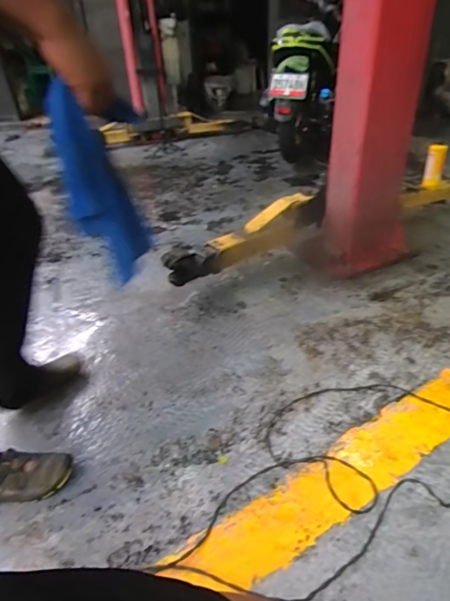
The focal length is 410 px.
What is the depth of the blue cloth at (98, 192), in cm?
68.4
